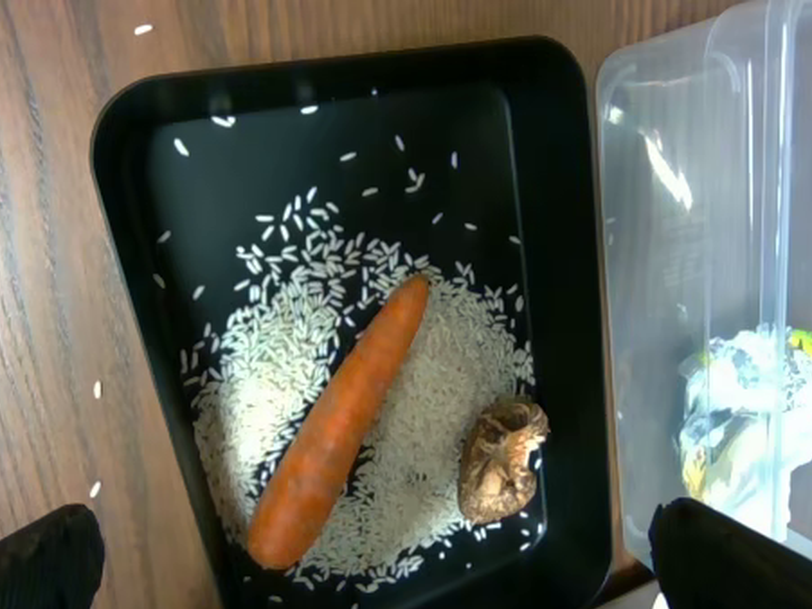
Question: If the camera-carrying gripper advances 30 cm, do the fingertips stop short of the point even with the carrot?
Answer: nope

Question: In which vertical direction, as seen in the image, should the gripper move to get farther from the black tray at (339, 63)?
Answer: down

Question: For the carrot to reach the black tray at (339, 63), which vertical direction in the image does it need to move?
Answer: up

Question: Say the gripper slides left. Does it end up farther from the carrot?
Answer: nope

